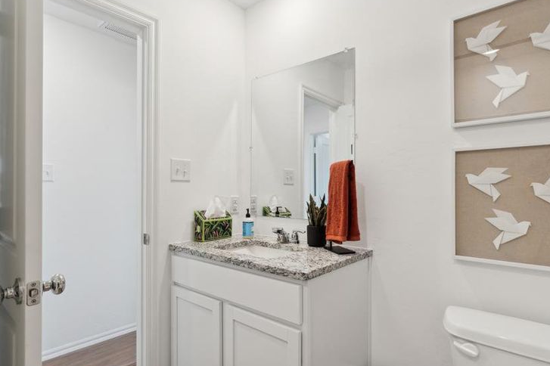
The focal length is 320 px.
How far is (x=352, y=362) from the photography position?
144 cm

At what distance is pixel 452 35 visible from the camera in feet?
4.52

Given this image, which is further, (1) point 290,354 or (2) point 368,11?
(2) point 368,11

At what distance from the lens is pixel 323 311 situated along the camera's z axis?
127cm

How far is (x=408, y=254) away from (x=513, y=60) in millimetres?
899

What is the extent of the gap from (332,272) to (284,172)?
836 millimetres

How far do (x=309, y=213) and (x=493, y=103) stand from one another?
96 cm

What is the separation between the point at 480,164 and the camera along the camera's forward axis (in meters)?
1.31

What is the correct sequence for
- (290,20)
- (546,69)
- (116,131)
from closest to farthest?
(546,69) < (290,20) < (116,131)

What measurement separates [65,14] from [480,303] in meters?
3.00

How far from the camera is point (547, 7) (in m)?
1.18

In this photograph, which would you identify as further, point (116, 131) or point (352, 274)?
point (116, 131)

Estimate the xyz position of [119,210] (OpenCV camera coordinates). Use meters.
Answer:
(-1.26, 0.23, 2.61)

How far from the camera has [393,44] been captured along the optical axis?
157 centimetres

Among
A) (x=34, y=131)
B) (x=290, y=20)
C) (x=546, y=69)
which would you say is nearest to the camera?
(x=34, y=131)

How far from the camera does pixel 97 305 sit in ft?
8.10

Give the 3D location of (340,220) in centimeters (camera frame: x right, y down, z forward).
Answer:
(31, 18, 152)

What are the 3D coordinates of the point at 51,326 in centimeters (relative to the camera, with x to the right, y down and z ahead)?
(-156, 100, 224)

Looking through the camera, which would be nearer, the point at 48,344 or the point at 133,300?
the point at 48,344

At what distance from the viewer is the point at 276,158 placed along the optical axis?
2068 millimetres

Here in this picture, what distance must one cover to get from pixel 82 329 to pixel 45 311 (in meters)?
0.30

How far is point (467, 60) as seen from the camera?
4.42ft

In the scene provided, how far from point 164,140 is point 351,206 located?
1.07 meters
